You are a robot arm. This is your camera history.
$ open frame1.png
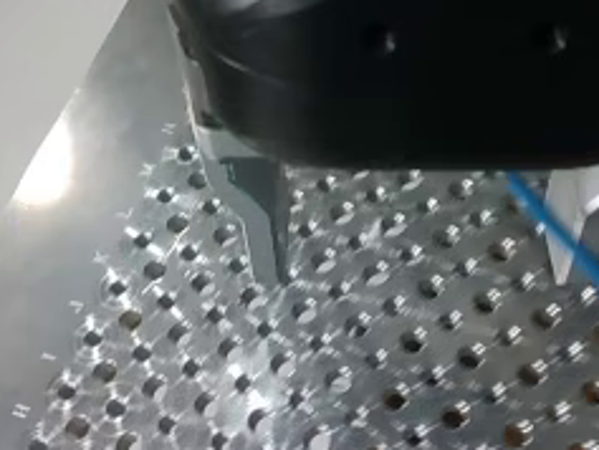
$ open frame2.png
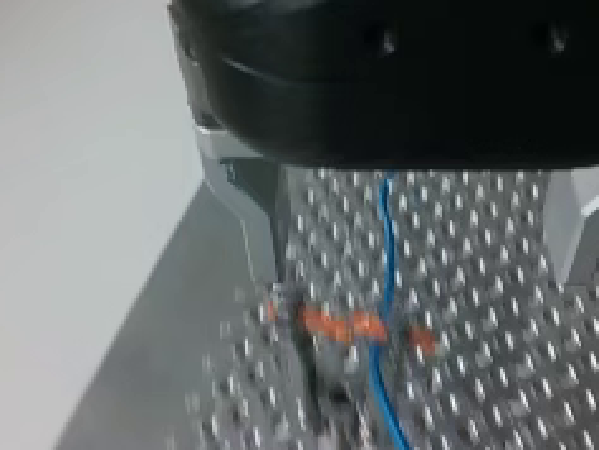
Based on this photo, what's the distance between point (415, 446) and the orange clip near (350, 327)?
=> 7 centimetres
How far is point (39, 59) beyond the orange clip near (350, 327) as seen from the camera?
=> 17 centimetres
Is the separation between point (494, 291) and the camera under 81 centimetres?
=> yes
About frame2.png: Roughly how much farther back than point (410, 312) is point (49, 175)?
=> 9 centimetres
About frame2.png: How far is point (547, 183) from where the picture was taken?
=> 42 centimetres
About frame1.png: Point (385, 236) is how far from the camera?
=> 28 centimetres
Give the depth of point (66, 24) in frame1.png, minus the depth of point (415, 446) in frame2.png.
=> 105 centimetres
